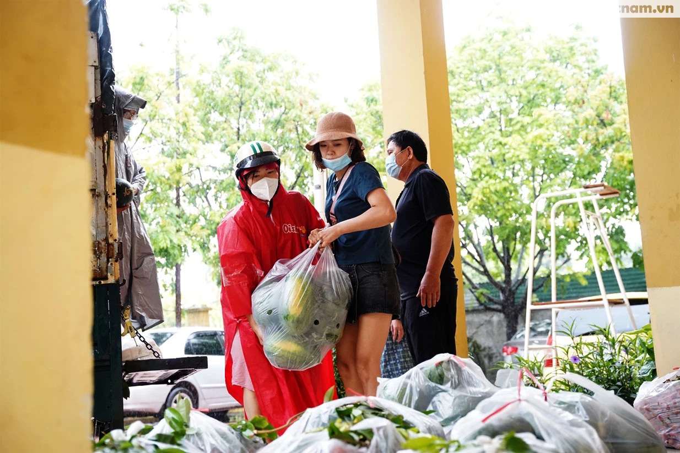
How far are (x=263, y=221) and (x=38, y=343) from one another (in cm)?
212

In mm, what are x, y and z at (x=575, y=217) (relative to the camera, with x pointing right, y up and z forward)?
(4708, 176, 13484)

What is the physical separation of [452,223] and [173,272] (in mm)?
12500

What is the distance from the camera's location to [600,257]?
13.8 metres

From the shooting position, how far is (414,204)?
4.09m

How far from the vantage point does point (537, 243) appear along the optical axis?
14.9 meters

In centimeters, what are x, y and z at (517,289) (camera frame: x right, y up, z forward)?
(414, -147, 1578)

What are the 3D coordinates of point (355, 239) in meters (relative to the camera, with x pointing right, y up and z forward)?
(0.08, -0.07, 3.52)

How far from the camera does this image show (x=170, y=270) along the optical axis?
608 inches

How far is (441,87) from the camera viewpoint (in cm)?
573

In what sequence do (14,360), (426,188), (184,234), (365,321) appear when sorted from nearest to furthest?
(14,360) < (365,321) < (426,188) < (184,234)

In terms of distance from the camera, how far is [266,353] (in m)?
3.21

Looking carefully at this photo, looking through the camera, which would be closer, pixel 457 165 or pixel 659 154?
pixel 659 154

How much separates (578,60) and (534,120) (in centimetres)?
175

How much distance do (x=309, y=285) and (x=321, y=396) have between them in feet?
2.57

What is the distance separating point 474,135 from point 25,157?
13.8 metres

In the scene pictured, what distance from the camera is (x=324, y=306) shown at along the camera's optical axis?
10.5ft

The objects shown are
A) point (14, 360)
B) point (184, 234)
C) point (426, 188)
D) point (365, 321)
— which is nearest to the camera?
point (14, 360)

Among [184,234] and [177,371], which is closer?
[177,371]

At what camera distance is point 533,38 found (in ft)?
49.3

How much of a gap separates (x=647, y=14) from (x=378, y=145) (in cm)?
1018

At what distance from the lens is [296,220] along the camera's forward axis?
12.2 ft

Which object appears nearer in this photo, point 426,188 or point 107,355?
point 107,355
